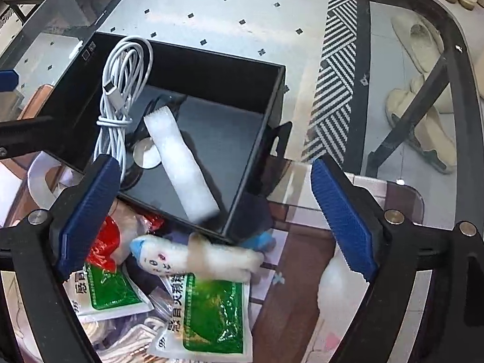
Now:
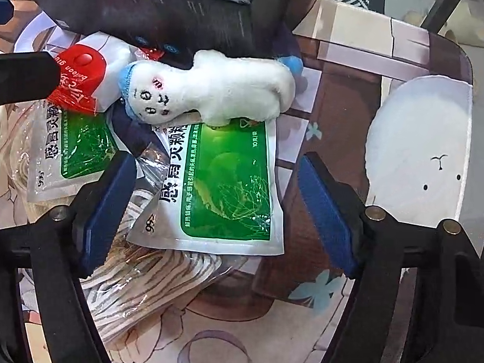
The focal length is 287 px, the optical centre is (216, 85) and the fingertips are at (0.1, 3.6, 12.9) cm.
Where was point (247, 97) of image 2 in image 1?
[227, 272]
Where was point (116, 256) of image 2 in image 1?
[137, 359]
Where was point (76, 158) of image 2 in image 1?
[102, 296]
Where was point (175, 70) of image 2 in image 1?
[174, 246]
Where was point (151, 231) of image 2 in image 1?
[162, 347]
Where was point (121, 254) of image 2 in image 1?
[141, 358]
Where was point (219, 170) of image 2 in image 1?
[208, 308]
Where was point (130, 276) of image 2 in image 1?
out of view
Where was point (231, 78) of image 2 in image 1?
[216, 261]
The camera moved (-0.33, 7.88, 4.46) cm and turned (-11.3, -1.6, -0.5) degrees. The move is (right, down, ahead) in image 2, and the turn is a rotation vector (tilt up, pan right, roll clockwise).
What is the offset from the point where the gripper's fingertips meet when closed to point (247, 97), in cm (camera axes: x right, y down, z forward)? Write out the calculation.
In image 1: (227, 272)
Lens distortion: too large to triangulate
Depth ≈ 12.3 cm
Right of the camera = (x − centre x) × depth / focal length = (247 − 216) × 12.3 / 287 = 1.3 cm
Down from the camera = (y − centre y) × depth / focal length = (97 − 85) × 12.3 / 287 = 0.5 cm
Offset = (right, down, depth) − fingertips = (1.3, 0.5, 12.3) − (0.1, 3.6, 12.9) = (1.2, -3.1, -0.6) cm
Is that point where the fingertips would close? no
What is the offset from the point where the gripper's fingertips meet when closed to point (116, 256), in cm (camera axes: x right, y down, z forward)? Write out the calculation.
In image 1: (137, 359)
Lens distortion: too large to triangulate
Depth ≈ 11.7 cm
Right of the camera ≈ -4.9 cm
Down from the camera ≈ 8.5 cm
Offset = (right, down, depth) − fingertips = (-4.9, 8.5, 11.7) − (0.1, 3.6, 12.9) = (-5.0, 4.9, -1.2) cm
Is that point where the fingertips would close? no
